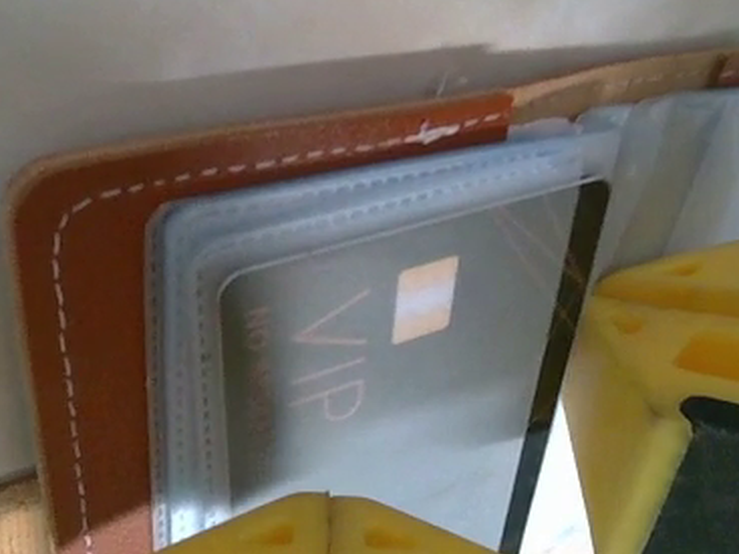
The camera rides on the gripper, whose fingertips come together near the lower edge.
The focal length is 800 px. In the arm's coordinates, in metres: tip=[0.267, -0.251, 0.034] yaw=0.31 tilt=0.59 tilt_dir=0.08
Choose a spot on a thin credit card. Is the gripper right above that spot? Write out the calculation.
Thin credit card: pixel (387, 359)
Where the gripper would land: (290, 483)
Offset right in the picture ≈ 0.015 m
Offset up in the picture ≈ 0.013 m
Picture right, in the arm's axes = (cos(yaw), sin(yaw)) = (cos(0.31), sin(0.31)) = (0.952, 0.305)
Picture up, in the arm's axes = (-sin(yaw), cos(yaw)) = (-0.305, 0.952)
Move = offset right × picture right + offset up × picture up = 0.015 × (0.952, 0.305) + 0.013 × (-0.305, 0.952) = (0.010, 0.017) m
Target = tip + move = (0.267, -0.251) + (0.010, 0.017) = (0.277, -0.234) m
Length of the move = √(0.010² + 0.017²) = 0.01972 m
Lined up (within 0.02 m)? 0.01972 < 0.02, so yes
